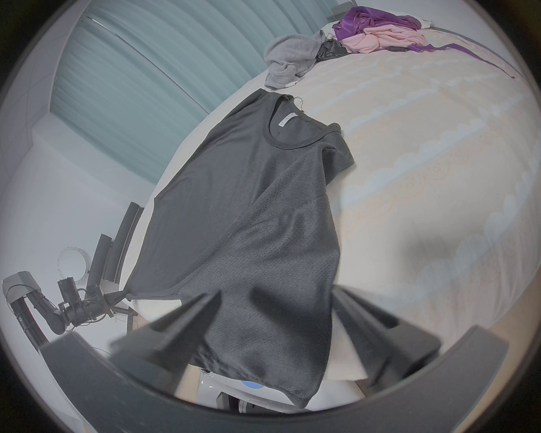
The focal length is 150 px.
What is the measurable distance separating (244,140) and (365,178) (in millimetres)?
221

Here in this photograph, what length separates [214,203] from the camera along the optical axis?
8.60 inches

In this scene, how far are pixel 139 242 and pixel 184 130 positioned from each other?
157.8cm

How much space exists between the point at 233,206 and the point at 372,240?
0.157 m

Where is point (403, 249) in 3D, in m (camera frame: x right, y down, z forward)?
(0.079, 0.019, 0.067)

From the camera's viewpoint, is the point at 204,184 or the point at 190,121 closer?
the point at 204,184

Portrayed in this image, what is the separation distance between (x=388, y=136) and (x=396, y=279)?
4.73 inches

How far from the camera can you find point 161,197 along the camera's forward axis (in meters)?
0.484

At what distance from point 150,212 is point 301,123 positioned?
0.717 m

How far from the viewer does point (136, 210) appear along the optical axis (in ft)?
5.548

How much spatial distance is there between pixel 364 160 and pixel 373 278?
3.69 inches

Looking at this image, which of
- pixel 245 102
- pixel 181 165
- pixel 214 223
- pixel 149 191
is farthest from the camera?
pixel 149 191

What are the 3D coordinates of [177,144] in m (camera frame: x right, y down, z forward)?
(-1.200, -0.929, 1.587)

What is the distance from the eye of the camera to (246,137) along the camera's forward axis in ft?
0.818

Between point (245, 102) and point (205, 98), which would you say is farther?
point (205, 98)

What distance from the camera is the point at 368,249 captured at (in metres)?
0.080

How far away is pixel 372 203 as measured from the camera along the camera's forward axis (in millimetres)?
90

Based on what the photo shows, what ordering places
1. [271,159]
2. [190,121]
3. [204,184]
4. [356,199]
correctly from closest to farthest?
[356,199] → [271,159] → [204,184] → [190,121]

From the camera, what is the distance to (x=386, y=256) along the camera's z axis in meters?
0.072

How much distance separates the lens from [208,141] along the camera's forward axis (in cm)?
37.4

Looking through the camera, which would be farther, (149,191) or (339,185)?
(149,191)

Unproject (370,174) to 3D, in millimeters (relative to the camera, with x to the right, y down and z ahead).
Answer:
(79, -33, 99)

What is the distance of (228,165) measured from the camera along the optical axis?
0.242 meters
